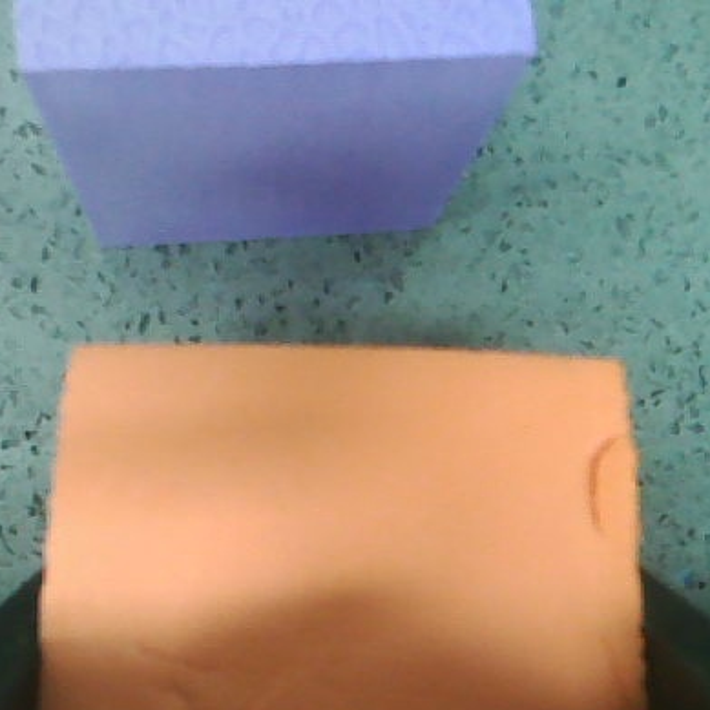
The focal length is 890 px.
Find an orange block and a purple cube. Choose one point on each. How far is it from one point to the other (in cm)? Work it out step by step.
Orange block: at (344, 594), depth ≈ 9.0 cm
Purple cube: at (210, 119), depth ≈ 11.7 cm
Offset across the image ≈ 5.9 cm
Depth offset = 11.7 - 9.0 = 2.7 cm
Total distance = √(offset across the image² + depth offset²) = √(5.9² + 2.7²) = 6.5 cm
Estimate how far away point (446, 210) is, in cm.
16.9
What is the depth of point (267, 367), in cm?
9.5
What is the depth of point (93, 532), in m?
0.09
